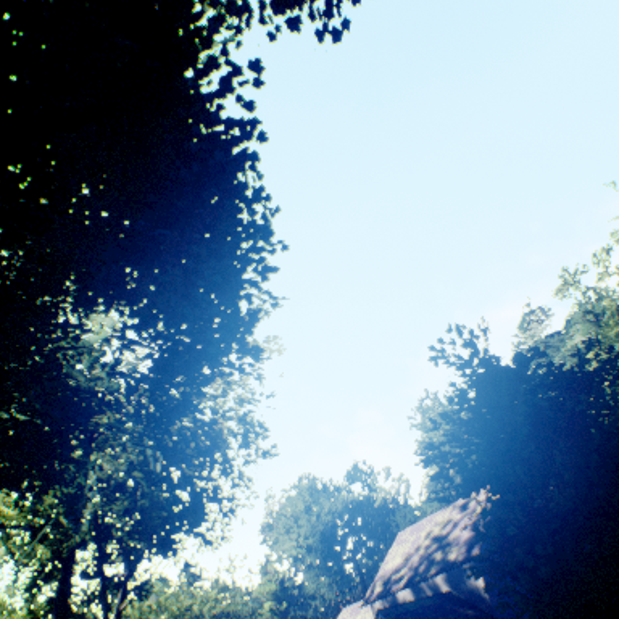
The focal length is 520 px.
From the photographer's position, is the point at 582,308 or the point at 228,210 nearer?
the point at 228,210

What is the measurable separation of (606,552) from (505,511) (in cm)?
192

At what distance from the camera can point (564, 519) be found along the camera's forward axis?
25.2 ft

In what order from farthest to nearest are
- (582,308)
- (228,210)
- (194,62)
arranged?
(582,308), (194,62), (228,210)

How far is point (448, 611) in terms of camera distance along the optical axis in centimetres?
2517

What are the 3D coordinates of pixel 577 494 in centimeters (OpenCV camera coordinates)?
(438, 301, 771)

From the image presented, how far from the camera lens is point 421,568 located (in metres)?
30.4

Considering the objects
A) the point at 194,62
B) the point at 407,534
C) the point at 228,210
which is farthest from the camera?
the point at 407,534

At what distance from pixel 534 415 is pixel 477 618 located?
21.6 m

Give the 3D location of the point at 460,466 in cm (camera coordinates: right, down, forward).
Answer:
(300, 313, 967)

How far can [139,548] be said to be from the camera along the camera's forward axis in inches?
956

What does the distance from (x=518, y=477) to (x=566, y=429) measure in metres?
1.23

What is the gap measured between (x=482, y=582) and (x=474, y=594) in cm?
93

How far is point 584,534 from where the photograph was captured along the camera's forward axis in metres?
7.43

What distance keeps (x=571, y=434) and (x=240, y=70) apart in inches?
380

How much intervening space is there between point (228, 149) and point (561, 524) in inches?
396

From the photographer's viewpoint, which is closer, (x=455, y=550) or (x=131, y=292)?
(x=131, y=292)

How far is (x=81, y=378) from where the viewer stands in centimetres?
1818

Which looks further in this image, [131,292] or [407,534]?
[407,534]

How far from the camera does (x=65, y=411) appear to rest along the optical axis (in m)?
19.3

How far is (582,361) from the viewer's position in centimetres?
939

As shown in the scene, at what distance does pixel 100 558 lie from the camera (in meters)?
27.9

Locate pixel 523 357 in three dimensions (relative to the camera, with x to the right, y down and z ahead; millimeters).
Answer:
(3955, 893, 9118)
